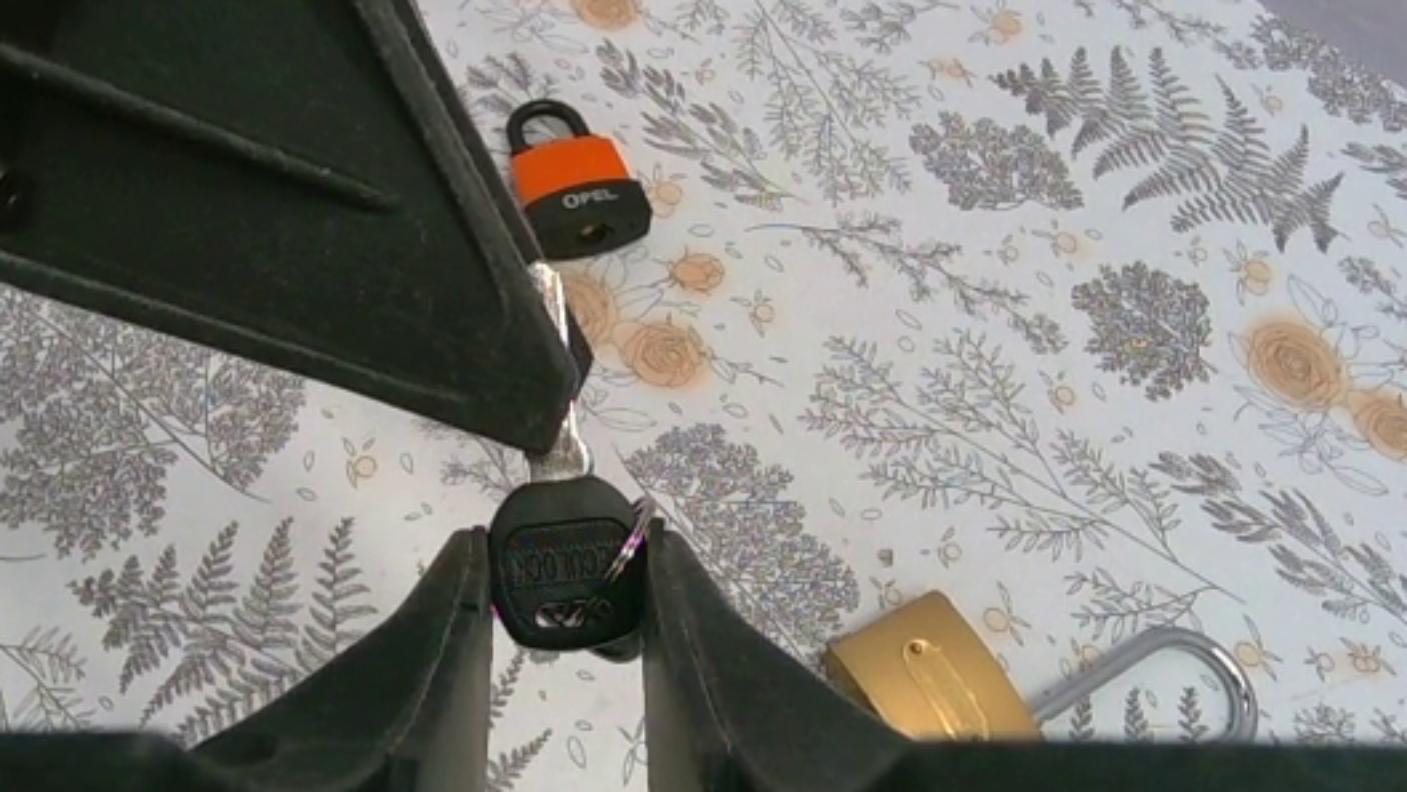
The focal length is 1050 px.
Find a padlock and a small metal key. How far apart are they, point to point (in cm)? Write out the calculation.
Padlock: at (584, 204), depth ≈ 38.1 cm
Small metal key: at (566, 537), depth ≈ 14.1 cm
Offset in the image plane ≈ 9.5 cm
Depth offset = 38.1 − 14.1 = 24.0 cm
Straight-line distance = √(offset in the image plane² + depth offset²) = √(9.5² + 24.0²) = 25.8 cm
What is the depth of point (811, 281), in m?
0.405
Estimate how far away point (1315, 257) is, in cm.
43.2
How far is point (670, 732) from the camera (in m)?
0.104
